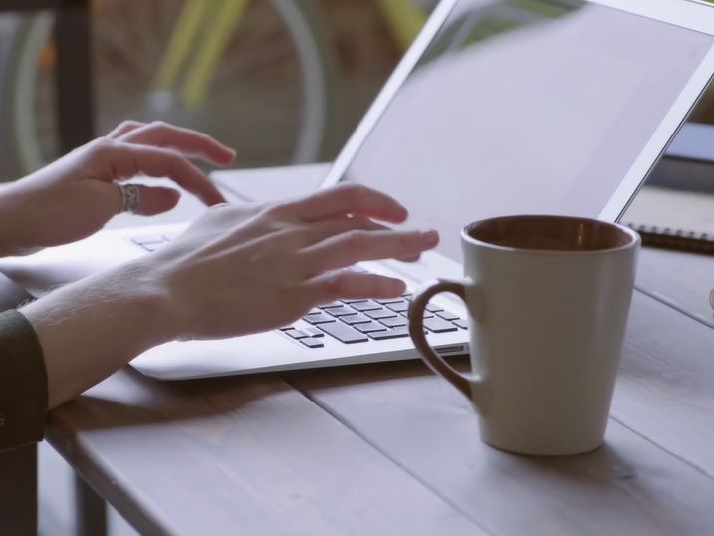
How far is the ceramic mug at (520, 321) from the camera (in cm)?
157.9
